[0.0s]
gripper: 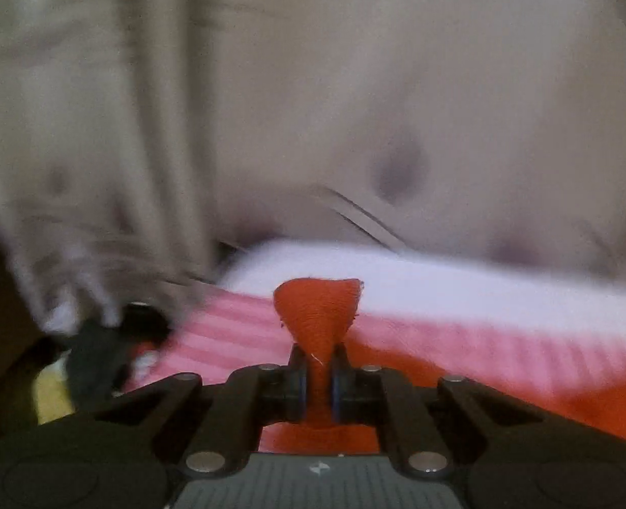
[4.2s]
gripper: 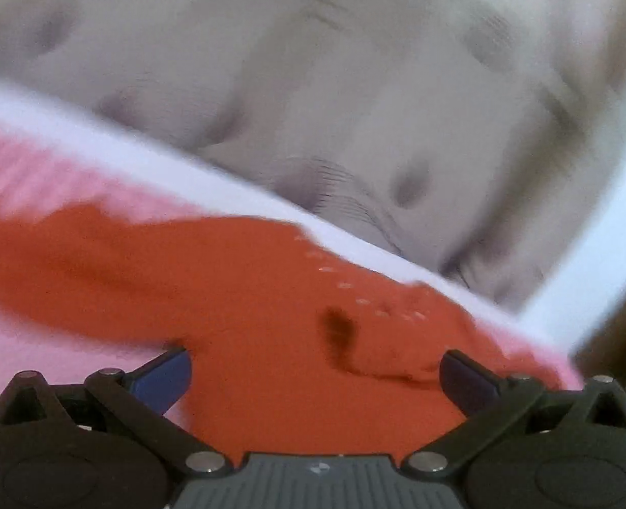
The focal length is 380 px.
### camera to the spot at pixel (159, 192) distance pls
13in

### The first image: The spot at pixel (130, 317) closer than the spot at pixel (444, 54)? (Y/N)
N

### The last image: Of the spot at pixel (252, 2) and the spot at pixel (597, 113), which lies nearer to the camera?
The spot at pixel (252, 2)

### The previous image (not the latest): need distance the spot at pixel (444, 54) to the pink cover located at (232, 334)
12in

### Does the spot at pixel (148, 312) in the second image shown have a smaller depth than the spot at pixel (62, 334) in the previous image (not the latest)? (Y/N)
Y

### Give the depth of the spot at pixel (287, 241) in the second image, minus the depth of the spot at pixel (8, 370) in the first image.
-5in

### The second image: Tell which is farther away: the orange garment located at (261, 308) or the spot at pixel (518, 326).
The spot at pixel (518, 326)

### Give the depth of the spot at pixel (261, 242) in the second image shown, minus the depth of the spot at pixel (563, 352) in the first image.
5in

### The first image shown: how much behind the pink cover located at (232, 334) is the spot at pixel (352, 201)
5in

